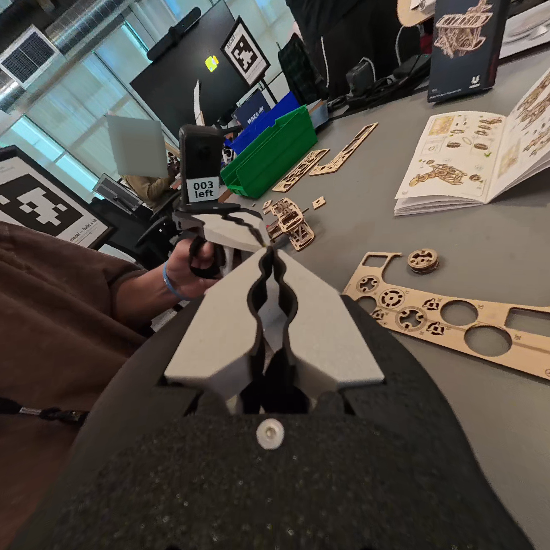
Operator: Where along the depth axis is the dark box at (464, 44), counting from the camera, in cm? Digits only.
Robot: 35.0
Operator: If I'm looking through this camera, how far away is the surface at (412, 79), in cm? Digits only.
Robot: 53.0
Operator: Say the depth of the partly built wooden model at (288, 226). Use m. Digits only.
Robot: 0.373
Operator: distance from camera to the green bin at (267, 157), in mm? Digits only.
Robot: 662
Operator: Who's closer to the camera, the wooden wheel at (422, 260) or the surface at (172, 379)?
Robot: surface at (172, 379)
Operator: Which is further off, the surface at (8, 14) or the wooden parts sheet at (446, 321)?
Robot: surface at (8, 14)
